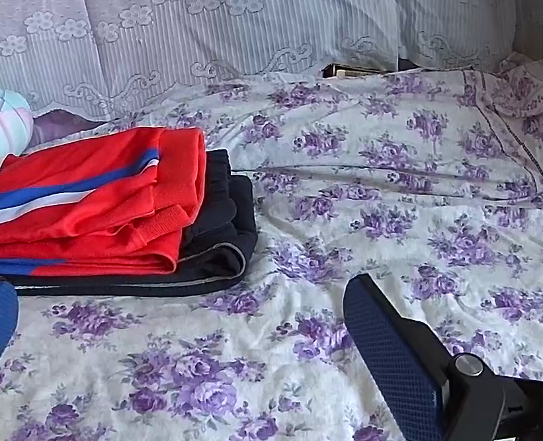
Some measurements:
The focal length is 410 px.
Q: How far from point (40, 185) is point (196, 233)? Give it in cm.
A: The distance is about 15.0 cm.
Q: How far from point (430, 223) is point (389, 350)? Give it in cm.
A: The distance is about 32.2 cm.
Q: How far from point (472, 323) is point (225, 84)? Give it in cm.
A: The distance is about 43.1 cm.
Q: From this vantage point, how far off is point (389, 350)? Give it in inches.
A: About 3.7 in.
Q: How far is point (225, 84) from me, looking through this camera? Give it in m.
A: Approximately 0.534 m.
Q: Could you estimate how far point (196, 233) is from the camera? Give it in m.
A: It's roughly 0.321 m from the lens.
